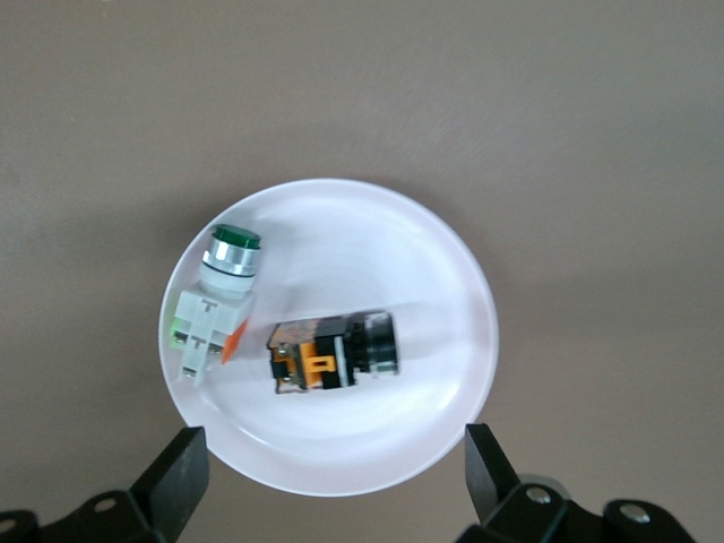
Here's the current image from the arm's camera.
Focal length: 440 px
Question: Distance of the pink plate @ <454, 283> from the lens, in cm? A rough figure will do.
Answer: 25 cm

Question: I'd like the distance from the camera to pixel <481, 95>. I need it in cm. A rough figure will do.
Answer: 23 cm

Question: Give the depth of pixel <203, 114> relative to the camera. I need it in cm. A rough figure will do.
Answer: 23 cm

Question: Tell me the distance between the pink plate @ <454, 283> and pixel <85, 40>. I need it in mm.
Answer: 234 mm

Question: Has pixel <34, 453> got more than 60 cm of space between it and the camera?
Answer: no

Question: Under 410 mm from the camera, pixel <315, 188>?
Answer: yes

